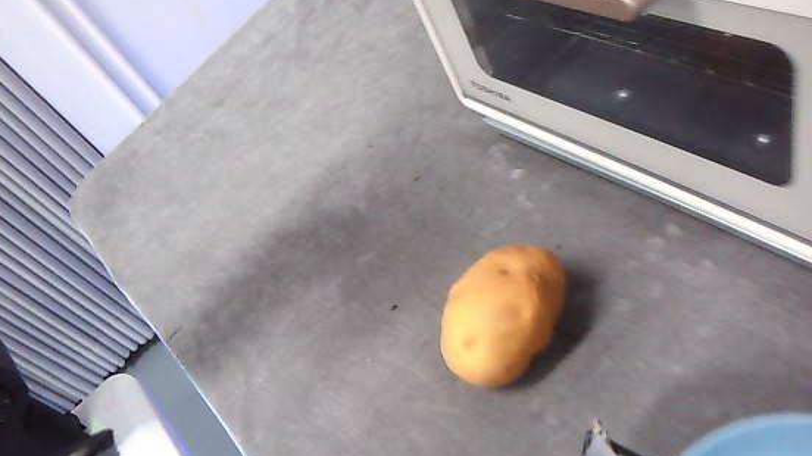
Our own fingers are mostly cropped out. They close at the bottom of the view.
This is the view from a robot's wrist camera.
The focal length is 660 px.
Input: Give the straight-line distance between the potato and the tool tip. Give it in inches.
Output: 10.4 inches
